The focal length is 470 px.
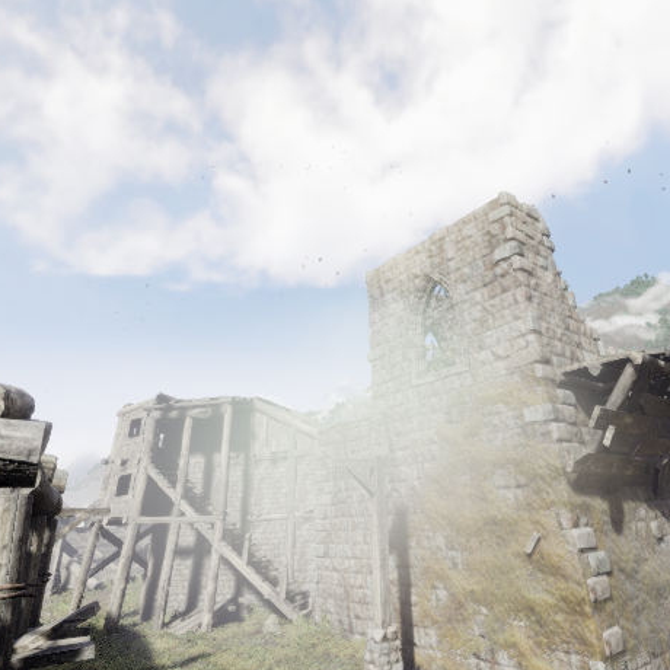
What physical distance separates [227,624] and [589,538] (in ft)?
62.4

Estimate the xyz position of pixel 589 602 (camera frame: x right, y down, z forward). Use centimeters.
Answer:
(484, 501, 891)

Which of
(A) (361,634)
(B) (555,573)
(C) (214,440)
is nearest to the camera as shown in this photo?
(B) (555,573)

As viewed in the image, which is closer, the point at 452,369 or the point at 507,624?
the point at 507,624

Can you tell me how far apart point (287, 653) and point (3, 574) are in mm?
13250

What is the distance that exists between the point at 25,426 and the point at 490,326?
9881 mm

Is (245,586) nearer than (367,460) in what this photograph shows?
No

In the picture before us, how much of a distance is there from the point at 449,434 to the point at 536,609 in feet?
13.3

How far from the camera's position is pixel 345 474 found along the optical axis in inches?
691

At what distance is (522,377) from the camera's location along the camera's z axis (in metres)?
10.8

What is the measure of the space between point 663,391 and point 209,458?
2242 centimetres

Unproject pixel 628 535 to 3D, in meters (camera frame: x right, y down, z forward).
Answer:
(6.71, 4.53, 10.49)

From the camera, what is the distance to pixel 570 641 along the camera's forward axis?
9.04 meters

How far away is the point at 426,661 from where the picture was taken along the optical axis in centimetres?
1172

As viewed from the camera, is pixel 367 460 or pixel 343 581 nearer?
pixel 367 460

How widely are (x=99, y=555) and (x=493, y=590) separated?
33.2 metres

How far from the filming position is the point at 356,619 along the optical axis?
1578 centimetres

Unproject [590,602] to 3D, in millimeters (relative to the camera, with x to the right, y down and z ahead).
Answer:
(4863, 5011, 8903)

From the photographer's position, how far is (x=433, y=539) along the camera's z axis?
12.1 metres

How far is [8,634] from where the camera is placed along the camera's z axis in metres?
5.86

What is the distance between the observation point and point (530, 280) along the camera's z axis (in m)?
11.5

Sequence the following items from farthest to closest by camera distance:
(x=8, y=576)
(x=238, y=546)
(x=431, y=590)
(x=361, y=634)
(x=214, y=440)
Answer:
(x=214, y=440), (x=238, y=546), (x=361, y=634), (x=431, y=590), (x=8, y=576)

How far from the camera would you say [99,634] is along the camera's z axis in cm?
2230
